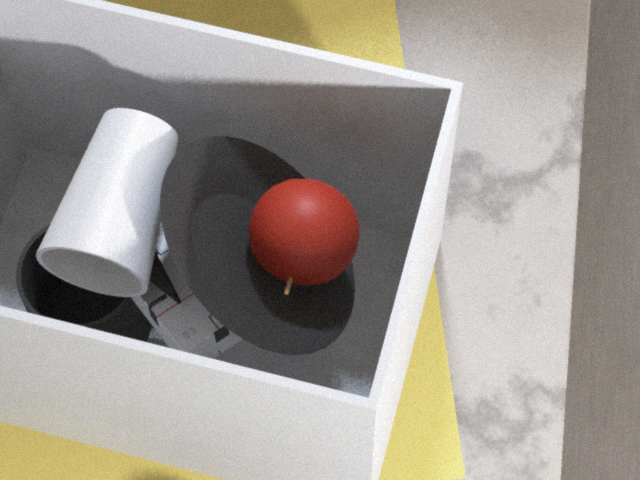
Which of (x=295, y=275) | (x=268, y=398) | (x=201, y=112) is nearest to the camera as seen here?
(x=268, y=398)

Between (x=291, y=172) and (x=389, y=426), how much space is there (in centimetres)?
17.3

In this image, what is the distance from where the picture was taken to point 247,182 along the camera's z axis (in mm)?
1012

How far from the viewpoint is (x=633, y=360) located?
210.0 cm

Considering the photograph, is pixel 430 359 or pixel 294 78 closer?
pixel 294 78

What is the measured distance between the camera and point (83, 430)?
106.4cm

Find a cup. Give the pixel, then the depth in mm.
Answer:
[112,207], 950 mm

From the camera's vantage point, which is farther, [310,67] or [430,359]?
[430,359]

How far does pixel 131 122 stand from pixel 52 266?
0.316 ft

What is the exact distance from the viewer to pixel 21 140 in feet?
3.785

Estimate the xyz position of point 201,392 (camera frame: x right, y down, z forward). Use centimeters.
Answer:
(-6.5, 8.4, 92.3)

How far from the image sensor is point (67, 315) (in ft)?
3.678

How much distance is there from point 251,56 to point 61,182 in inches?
9.71

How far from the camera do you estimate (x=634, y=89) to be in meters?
2.255

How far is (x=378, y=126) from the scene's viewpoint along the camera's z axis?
101.1 centimetres

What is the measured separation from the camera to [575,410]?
6.805ft

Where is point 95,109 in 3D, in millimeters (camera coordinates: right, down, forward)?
(-146, -85, 1094)

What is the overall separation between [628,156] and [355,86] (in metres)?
1.301
